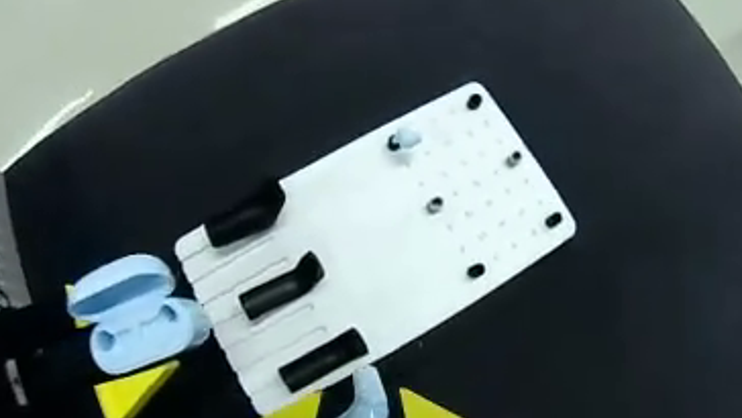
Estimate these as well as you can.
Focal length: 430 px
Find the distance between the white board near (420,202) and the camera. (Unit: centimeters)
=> ~33.7 cm.
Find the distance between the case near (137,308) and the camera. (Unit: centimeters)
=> ~15.3 cm.
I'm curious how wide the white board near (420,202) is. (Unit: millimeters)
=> ~158 mm.
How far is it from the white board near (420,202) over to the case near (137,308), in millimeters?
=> ~233 mm.
